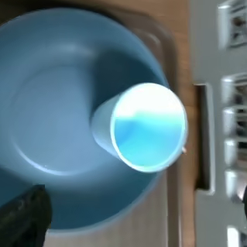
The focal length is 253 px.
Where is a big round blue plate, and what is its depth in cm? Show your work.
Position in the image: (13, 124)
Edge pixels: (48, 190), (66, 9)
Size in pixels = sqrt((66 - 48)^2 + (190 - 9)^2) = 182 px
Actual size: about 17.4 cm
Depth = focal length * actual size / size in pixels = 253 * 17.4 / 182 = 24.2 cm
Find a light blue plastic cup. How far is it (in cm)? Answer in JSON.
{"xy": [145, 126], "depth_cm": 26.9}
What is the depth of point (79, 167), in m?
0.271
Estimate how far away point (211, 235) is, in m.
0.336
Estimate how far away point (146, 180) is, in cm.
26.8
